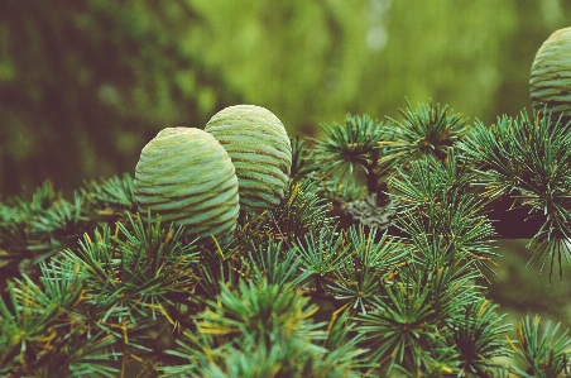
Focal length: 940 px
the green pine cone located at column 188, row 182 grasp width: 6 centimetres
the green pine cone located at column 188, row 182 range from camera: 53 centimetres
